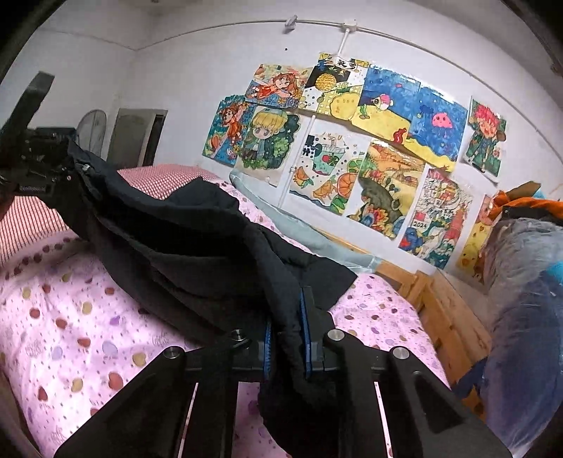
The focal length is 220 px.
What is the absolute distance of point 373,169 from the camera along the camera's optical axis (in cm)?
81.5

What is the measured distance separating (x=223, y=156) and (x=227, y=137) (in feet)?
0.342

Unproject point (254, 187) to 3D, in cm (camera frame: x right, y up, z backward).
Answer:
(-13.9, 23.8, -102.2)

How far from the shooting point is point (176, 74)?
108.9 cm

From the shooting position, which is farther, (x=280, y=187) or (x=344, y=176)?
(x=280, y=187)

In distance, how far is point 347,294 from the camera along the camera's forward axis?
502mm

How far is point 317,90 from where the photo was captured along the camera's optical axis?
80.6 cm

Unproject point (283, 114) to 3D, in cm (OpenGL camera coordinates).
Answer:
(-0.1, 57.4, -90.0)

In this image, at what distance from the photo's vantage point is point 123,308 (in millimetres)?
209

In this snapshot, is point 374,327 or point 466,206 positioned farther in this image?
point 466,206

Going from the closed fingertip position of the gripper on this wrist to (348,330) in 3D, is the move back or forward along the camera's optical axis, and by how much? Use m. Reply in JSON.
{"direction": "forward", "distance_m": 0.239}

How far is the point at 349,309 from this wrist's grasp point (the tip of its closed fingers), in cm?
37.3

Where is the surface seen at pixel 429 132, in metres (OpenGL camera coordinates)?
(0.615, 0.440, -0.685)

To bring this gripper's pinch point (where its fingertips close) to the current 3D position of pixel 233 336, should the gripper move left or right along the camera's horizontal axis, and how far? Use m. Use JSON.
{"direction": "left", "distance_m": 0.021}

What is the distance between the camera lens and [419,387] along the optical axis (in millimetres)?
48

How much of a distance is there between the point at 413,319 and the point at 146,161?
66.79 inches

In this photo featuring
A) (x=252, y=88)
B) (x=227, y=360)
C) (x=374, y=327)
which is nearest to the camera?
(x=227, y=360)

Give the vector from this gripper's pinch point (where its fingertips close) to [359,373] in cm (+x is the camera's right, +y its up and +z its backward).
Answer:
(2.3, -0.6, 7.4)

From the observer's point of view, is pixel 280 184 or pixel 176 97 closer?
pixel 280 184

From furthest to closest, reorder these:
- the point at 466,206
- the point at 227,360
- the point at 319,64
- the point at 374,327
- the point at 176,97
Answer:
the point at 176,97 > the point at 319,64 > the point at 466,206 > the point at 374,327 > the point at 227,360

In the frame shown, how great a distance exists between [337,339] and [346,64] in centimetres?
110.7

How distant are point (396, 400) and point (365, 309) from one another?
1.479 feet

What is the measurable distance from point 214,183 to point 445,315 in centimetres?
85.3

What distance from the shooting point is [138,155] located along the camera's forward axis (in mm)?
1230

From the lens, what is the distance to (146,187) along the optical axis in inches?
18.96

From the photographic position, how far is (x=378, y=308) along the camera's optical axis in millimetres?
456

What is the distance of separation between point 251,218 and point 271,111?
0.592m
